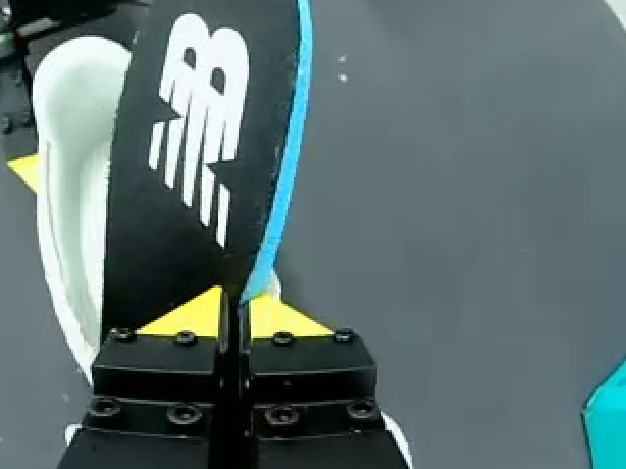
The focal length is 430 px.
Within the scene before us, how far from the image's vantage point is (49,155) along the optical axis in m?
0.144

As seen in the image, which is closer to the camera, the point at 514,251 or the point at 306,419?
the point at 306,419

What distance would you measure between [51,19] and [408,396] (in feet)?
0.918

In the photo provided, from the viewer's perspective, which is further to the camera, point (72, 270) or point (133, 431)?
point (72, 270)

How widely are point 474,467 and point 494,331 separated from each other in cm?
9.1

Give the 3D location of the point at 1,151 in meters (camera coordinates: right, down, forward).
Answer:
(-0.202, -0.045, 0.226)

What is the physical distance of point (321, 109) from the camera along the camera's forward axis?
267 mm

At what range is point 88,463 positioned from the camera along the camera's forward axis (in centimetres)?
6.0

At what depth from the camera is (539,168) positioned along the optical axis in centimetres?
28.6

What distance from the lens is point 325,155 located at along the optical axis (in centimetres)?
26.1

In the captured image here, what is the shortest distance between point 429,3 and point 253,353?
31.6cm

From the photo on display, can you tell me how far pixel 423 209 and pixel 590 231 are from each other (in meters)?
0.148

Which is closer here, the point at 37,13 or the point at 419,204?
the point at 37,13

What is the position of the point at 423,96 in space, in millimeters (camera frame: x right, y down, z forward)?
(78, -91, 281)

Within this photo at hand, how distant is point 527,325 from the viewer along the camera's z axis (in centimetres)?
26.0

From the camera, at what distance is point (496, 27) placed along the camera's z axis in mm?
309

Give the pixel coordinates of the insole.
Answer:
(204,125)

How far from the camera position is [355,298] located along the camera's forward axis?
0.246 metres
